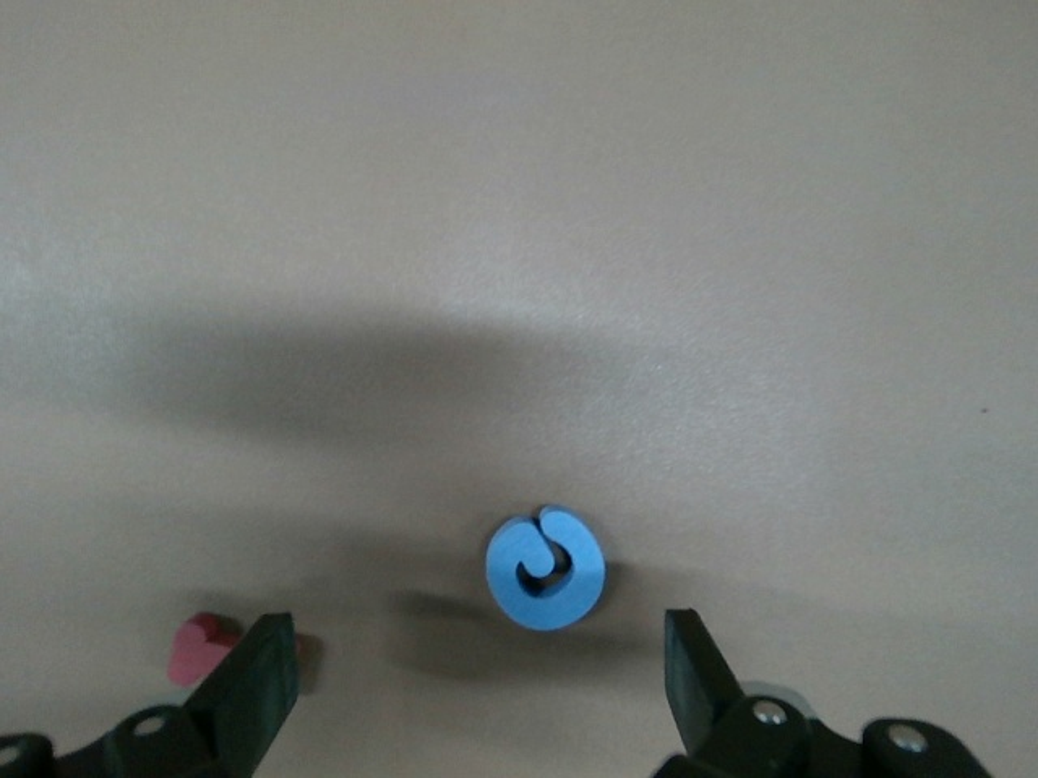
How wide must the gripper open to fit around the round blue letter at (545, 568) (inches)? 1.2
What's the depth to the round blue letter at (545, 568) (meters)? 0.167
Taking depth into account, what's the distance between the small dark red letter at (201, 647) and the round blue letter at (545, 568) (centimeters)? 9.3
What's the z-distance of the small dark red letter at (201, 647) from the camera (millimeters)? 164
